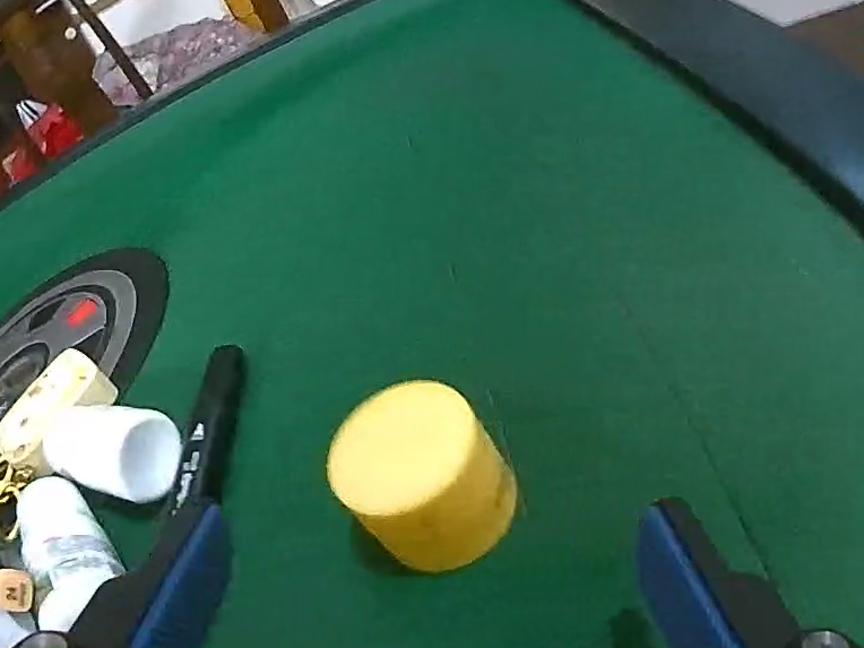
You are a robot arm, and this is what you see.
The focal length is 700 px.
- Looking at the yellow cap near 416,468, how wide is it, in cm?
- 3.6 centimetres
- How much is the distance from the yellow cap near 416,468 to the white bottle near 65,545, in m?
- 0.121 metres
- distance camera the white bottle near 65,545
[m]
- 0.188 metres
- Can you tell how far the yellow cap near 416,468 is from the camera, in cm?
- 15.9 centimetres
